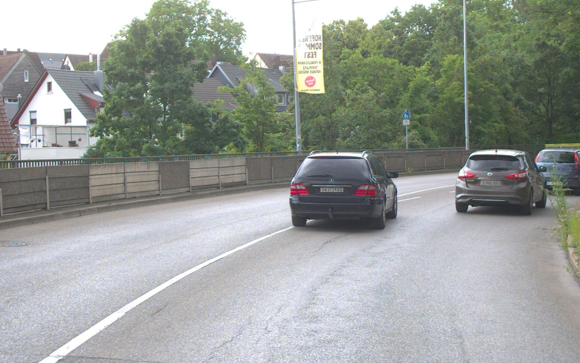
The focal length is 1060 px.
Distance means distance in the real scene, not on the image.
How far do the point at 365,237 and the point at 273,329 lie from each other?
9.29 metres

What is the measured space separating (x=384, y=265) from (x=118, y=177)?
1176 cm

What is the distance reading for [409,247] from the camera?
686 inches

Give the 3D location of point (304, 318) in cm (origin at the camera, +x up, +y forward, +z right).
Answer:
(-132, 1030, 14)

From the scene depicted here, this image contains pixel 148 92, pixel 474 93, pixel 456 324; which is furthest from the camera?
pixel 474 93

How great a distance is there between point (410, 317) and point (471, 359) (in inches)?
79.5

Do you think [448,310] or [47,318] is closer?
[47,318]

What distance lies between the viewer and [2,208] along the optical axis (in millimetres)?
19611

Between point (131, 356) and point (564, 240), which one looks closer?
point (131, 356)

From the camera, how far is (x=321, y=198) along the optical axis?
63.0 feet

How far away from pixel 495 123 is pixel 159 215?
47450 mm

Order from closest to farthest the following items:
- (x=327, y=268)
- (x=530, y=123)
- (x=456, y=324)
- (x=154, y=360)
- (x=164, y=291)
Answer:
(x=154, y=360) → (x=456, y=324) → (x=164, y=291) → (x=327, y=268) → (x=530, y=123)

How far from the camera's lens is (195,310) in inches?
414

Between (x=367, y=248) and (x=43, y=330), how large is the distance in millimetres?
8633

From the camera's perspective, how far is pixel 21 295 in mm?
11217

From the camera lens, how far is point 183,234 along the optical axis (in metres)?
18.6

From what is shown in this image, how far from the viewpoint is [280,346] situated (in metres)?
8.73

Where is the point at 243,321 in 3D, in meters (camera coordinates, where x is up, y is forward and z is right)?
(-1.30, 9.87, -0.44)

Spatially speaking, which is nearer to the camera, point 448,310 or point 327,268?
point 448,310

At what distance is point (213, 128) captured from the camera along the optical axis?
149 feet

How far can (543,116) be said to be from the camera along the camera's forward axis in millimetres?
76081

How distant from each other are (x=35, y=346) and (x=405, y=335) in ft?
10.4

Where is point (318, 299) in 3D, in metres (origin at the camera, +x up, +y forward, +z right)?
(-1.29, 11.57, 0.32)
